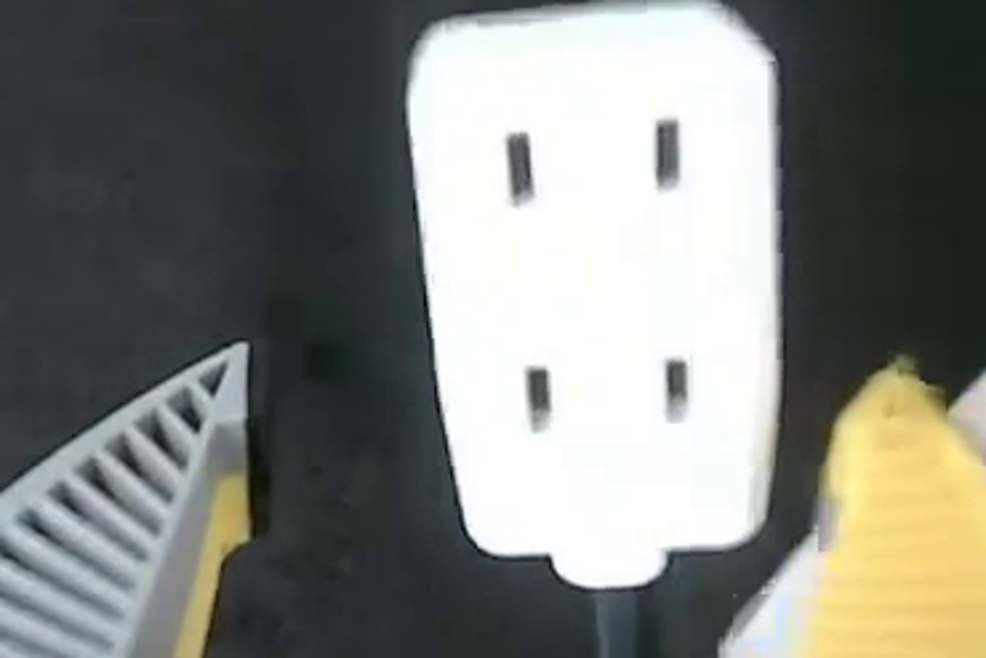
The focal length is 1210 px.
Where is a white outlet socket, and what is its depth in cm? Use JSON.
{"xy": [595, 142], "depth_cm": 9.9}
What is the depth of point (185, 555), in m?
0.10
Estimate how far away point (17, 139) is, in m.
0.13
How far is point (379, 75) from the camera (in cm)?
12.3
